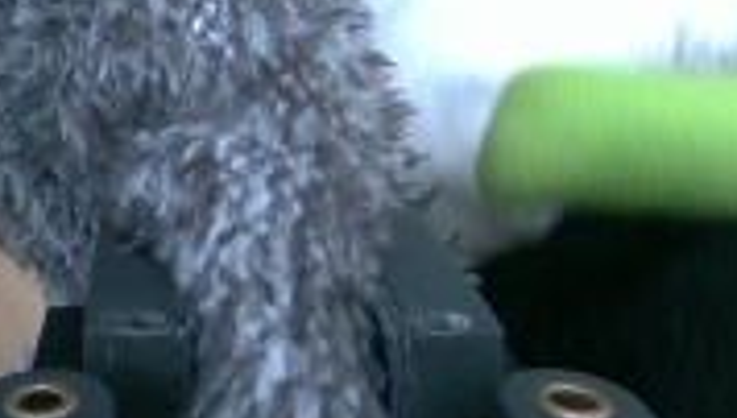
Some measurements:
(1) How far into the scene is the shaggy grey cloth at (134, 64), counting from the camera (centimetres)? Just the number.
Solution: 9
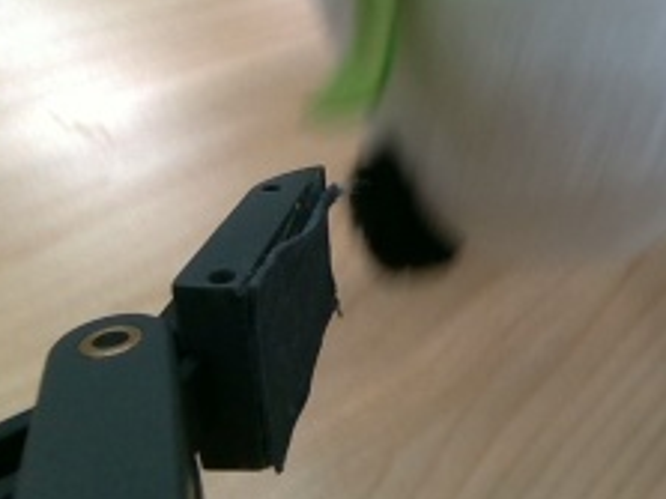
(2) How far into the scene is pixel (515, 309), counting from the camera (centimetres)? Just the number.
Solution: 22
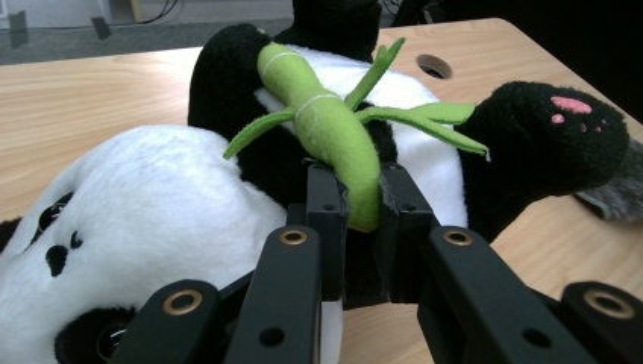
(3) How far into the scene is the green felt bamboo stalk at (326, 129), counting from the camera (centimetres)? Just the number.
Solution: 9
